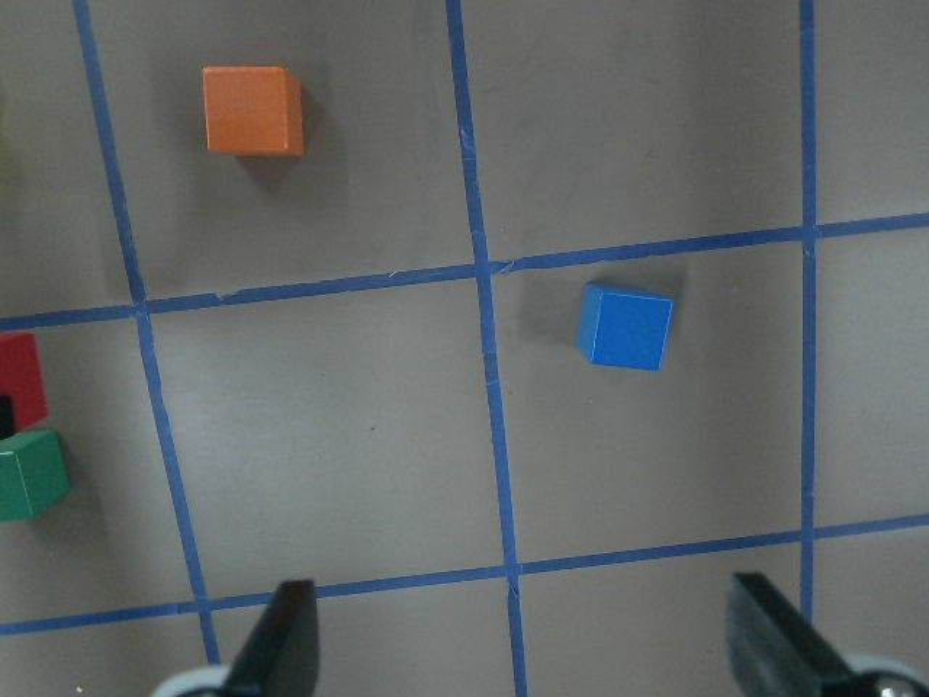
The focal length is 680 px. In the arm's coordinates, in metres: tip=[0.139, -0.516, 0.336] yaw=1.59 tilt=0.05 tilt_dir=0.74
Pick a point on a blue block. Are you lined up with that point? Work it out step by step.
Blue block: pixel (624, 320)
Spot straight below the gripper: (470, 358)
Gap right in the image ≈ 0.103 m
Gap up in the image ≈ 0.031 m
Image right, in the arm's axes = (cos(yaw), sin(yaw)) = (cos(1.59), sin(1.59)) = (-0.019, 1.000)
Image up, in the arm's axes = (-sin(yaw), cos(yaw)) = (-1.000, -0.019)
Move = gap right × image right + gap up × image up = 0.103 × (-0.019, 1.000) + 0.031 × (-1.000, -0.019) = (-0.033, 0.102) m
Target = tip + move = (0.139, -0.516) + (-0.033, 0.102) = (0.106, -0.414) m
Length of the move = √((-0.033)² + 0.102²) = 0.107 m
Lined up (within 0.02 m)? 0.107 ≥ 0.02, so no
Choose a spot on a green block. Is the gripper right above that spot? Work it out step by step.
Green block: pixel (34, 478)
Spot straight below the gripper: (470, 358)
Gap right in the image ≈ -0.308 m
Gap up in the image ≈ -0.071 m
Image right, in the arm's axes = (cos(yaw), sin(yaw)) = (cos(1.59), sin(1.59)) = (-0.019, 1.000)
Image up, in the arm's axes = (-sin(yaw), cos(yaw)) = (-1.000, -0.019)
Move = gap right × image right + gap up × image up = -0.308 × (-0.019, 1.000) + (-0.071) × (-1.000, -0.019) = (0.077, -0.307) m
Target = tip + move = (0.139, -0.516) + (0.077, -0.307) = (0.216, -0.823) m
Length of the move = √(0.077² + (-0.307)²) = 0.317 m
Lined up (within 0.02 m)? 0.317 ≥ 0.02, so no
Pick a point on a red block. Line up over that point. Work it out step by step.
Red block: pixel (21, 376)
Spot straight below the gripper: (470, 358)
Gap right in the image ≈ -0.268 m
Gap up in the image ≈ 0.012 m (measured in the arm's xy plane; from this camera angle, the point appears below the landing spot)
Image right, in the arm's axes = (cos(yaw), sin(yaw)) = (cos(1.59), sin(1.59)) = (-0.019, 1.000)
Image up, in the arm's axes = (-sin(yaw), cos(yaw)) = (-1.000, -0.019)
Move = gap right × image right + gap up × image up = -0.268 × (-0.019, 1.000) + 0.012 × (-1.000, -0.019) = (-0.007, -0.268) m
Target = tip + move = (0.139, -0.516) + (-0.007, -0.268) = (0.132, -0.784) m
Length of the move = √((-0.007)² + (-0.268)²) = 0.268 m
Already lined up (within 0.02 m)? 0.268 ≥ 0.02, so no
